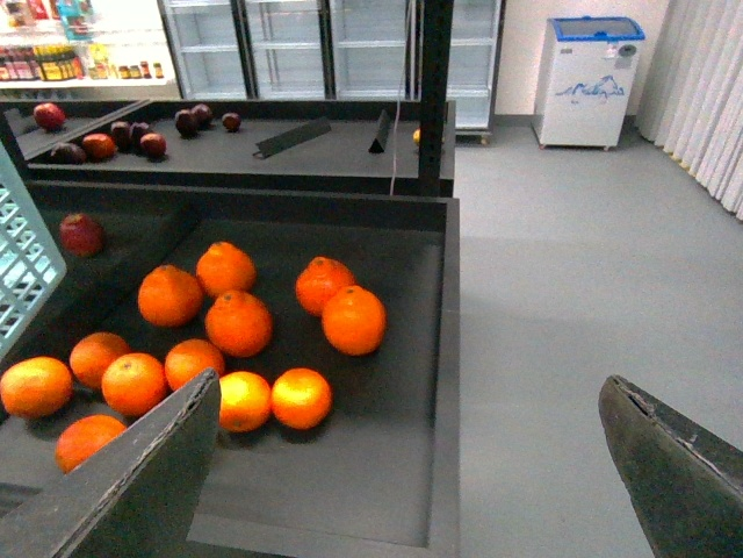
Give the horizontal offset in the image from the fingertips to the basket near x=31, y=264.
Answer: Left by 0.315 m
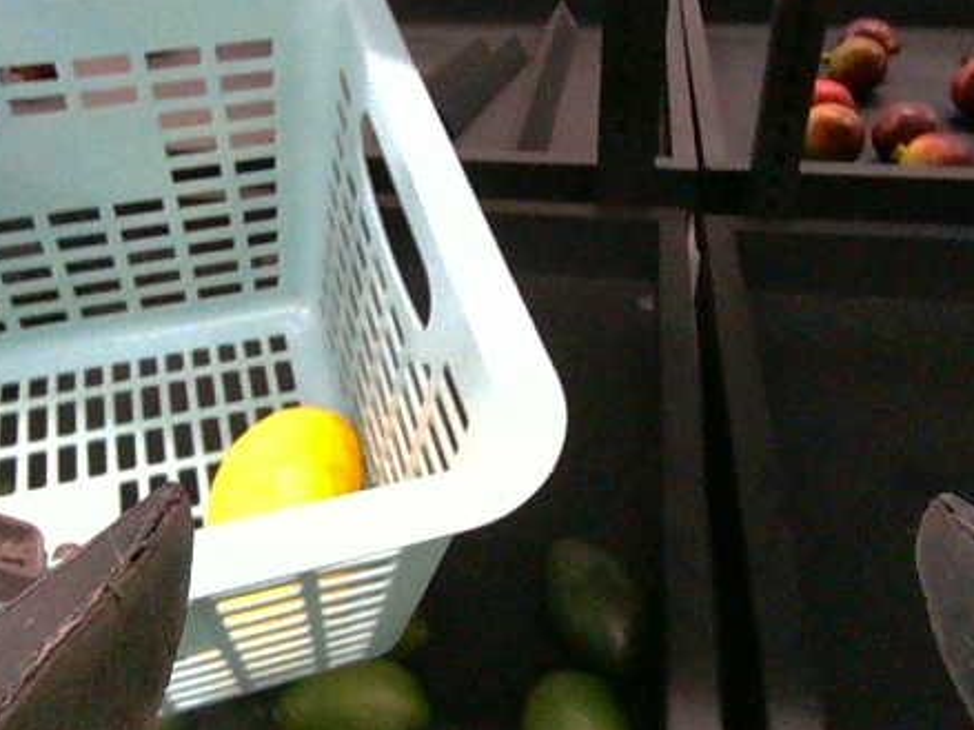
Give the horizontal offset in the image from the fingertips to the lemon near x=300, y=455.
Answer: Left by 0.086 m
